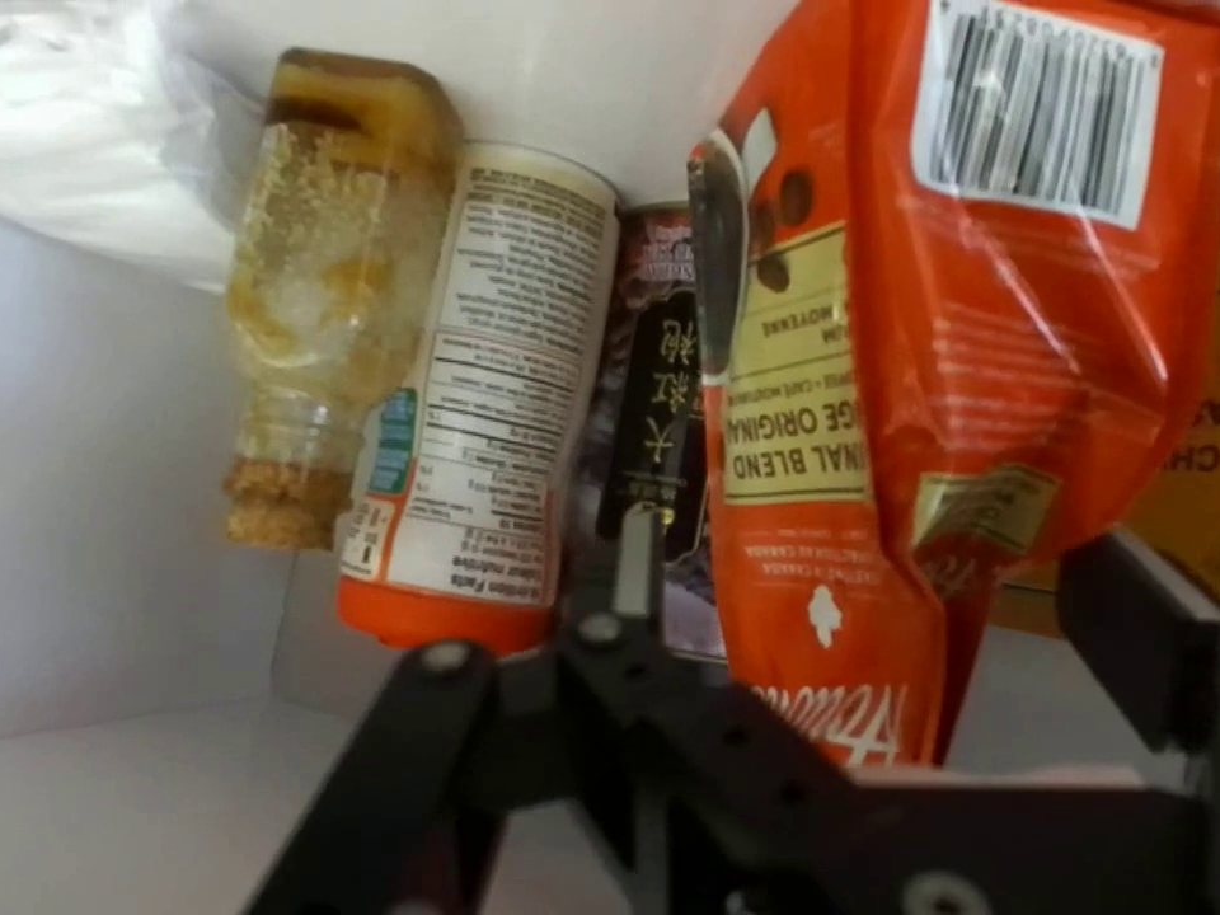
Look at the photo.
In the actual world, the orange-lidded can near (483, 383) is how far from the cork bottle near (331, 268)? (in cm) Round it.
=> It comes to 5 cm.
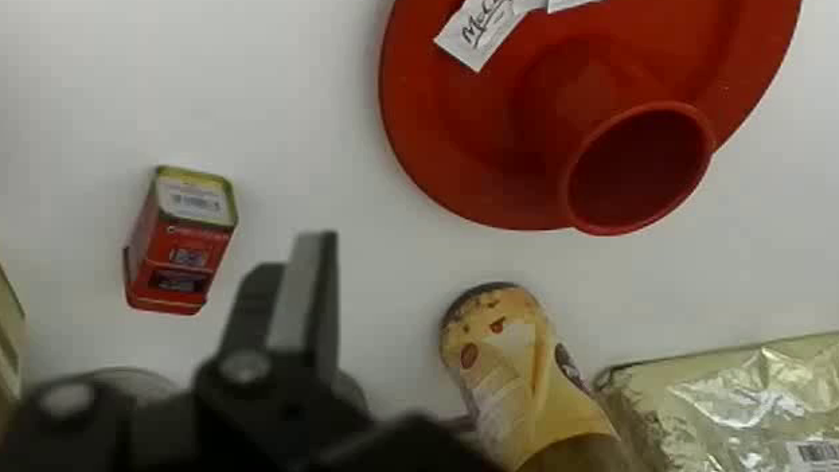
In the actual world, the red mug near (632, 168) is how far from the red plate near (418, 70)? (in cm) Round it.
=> It comes to 14 cm.
